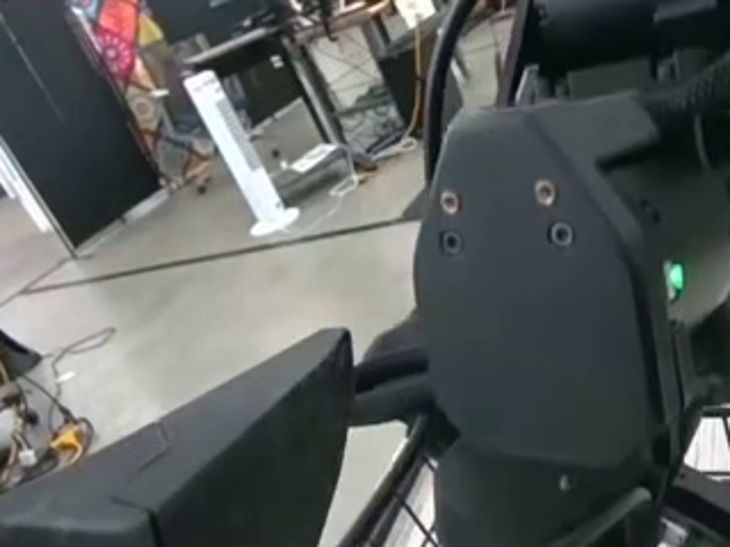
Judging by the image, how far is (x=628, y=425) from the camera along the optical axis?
5.57 inches

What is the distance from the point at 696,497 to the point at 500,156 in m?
0.153

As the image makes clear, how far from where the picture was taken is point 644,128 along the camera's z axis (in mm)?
154

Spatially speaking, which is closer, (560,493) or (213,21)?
(560,493)

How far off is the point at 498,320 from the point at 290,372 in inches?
2.77

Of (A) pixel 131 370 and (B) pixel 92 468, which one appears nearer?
(B) pixel 92 468

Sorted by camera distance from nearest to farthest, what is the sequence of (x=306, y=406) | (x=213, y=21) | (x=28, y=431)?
(x=306, y=406) < (x=28, y=431) < (x=213, y=21)

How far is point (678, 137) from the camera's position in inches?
6.31

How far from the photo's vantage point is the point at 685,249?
0.491 feet

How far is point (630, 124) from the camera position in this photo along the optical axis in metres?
0.152

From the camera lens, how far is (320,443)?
95 millimetres

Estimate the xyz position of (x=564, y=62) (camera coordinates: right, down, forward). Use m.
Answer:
(0.053, -0.056, 0.189)

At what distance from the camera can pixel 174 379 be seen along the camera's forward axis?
313.2 cm

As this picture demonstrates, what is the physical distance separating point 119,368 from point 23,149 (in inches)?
83.04

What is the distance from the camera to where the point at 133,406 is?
306.8cm

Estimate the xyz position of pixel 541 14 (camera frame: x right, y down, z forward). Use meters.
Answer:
(0.048, -0.070, 0.192)

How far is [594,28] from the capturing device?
0.182 meters

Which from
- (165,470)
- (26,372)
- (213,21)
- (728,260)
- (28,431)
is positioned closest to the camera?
(165,470)

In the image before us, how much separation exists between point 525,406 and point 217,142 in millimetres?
4086

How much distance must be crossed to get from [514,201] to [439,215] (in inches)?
0.74

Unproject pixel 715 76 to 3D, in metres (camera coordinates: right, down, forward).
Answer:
(0.080, -0.045, 0.157)

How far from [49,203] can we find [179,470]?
532.9cm

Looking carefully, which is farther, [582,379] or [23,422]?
[23,422]
